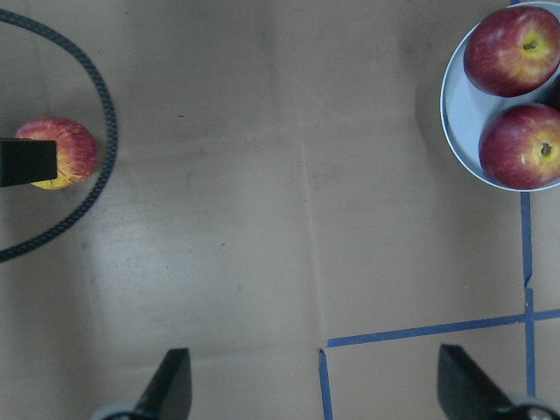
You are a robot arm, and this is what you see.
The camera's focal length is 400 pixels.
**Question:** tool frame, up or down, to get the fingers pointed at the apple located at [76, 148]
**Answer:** It's up.

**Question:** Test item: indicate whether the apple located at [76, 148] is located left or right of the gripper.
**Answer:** Left.

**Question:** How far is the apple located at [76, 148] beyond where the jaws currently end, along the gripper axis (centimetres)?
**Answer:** It's 22.3 cm.

